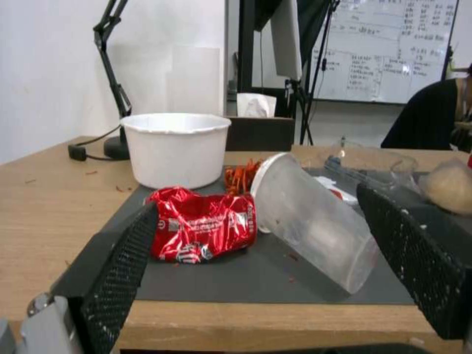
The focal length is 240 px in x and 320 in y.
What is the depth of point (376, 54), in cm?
241.9
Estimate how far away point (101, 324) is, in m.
0.07
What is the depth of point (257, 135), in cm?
73.2
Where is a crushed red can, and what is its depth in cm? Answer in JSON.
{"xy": [200, 227], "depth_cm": 28.2}
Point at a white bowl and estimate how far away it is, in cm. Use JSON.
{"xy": [176, 148], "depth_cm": 41.4}
